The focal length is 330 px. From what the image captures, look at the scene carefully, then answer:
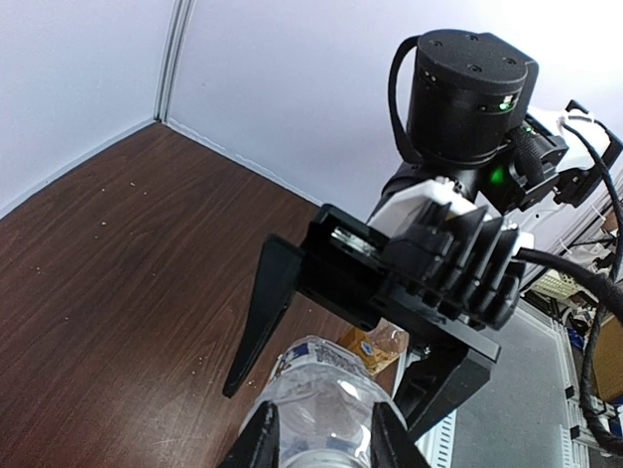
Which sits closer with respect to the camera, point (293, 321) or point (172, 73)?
point (293, 321)

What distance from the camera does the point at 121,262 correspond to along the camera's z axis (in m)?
0.449

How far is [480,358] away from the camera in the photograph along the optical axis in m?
0.134

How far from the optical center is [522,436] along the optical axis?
1.529ft

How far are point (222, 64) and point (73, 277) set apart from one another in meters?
0.535

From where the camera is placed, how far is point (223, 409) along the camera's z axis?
36.4 cm

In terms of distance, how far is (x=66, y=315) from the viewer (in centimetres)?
35.8

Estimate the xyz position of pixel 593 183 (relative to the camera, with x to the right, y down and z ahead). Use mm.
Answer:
(361, -69, 319)

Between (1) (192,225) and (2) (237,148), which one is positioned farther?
(2) (237,148)

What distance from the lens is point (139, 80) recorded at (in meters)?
0.634

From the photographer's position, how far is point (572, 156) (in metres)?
0.254

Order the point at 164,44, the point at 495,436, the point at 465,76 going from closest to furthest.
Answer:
the point at 465,76 < the point at 495,436 < the point at 164,44

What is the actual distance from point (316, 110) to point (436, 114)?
1.828ft

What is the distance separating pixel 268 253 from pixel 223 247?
421 millimetres

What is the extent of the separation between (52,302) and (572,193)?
2.377 feet

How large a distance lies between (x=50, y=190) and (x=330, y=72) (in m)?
0.579

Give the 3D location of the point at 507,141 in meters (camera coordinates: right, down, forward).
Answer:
(0.122, -0.059, 0.179)

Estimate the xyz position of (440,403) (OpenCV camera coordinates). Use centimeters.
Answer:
(6.0, 7.9, 13.4)

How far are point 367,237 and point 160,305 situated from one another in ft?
1.242

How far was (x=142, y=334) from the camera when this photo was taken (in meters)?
0.390

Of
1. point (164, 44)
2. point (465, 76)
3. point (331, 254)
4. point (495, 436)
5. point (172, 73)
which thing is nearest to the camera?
point (465, 76)

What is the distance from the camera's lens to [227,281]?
0.504 metres

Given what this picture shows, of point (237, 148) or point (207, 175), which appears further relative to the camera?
point (237, 148)
